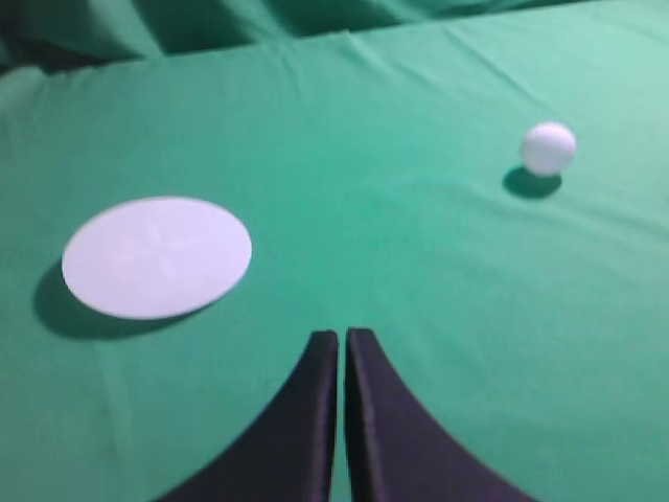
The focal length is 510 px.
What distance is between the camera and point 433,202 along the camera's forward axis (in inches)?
15.13

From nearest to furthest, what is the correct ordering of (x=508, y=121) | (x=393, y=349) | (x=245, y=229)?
1. (x=393, y=349)
2. (x=245, y=229)
3. (x=508, y=121)

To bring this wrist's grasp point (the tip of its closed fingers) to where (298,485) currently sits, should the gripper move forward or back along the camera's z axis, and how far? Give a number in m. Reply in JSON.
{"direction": "back", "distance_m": 0.058}

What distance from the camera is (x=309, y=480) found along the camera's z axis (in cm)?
6.3

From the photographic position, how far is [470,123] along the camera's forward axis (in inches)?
18.75

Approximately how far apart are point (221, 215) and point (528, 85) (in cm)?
35.4

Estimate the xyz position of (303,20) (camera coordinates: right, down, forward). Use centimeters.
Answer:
(-4.2, -28.8, 69.8)

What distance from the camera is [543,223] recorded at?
35.8 centimetres

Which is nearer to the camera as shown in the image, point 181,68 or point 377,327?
point 377,327

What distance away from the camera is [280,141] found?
1.540 ft

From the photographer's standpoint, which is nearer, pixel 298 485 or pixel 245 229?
pixel 298 485

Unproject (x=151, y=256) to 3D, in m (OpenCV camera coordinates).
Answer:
(-0.120, 0.015, 0.338)

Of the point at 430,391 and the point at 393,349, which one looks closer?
the point at 430,391

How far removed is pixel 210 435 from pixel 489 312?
16.5 cm

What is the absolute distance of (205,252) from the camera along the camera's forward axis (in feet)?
1.129

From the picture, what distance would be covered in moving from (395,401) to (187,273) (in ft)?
0.863

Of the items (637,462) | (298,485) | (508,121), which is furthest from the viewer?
(508,121)

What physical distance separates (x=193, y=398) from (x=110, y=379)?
0.049m

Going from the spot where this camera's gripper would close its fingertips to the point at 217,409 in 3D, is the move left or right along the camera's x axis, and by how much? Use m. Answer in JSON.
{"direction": "left", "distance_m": 0.060}

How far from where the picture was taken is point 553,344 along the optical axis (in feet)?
0.916

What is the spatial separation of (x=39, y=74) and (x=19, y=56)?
1.49 inches

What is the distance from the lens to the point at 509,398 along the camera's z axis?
0.836 feet

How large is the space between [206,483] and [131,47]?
2.248ft

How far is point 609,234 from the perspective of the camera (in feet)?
1.136

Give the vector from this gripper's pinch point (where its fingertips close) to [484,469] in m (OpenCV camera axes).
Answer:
(0.017, -0.001, -0.052)

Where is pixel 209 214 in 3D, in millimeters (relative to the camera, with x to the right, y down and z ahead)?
(-91, -14, 376)

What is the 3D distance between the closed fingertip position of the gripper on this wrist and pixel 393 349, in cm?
16.6
